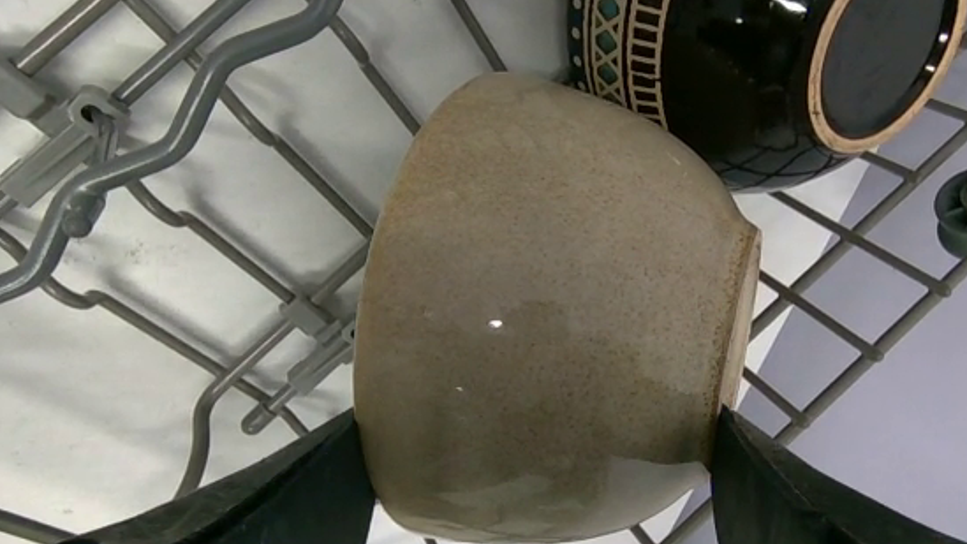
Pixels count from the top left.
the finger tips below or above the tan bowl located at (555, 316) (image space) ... Below.
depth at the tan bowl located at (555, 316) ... 12 centimetres.
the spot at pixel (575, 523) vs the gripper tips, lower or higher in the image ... Lower.
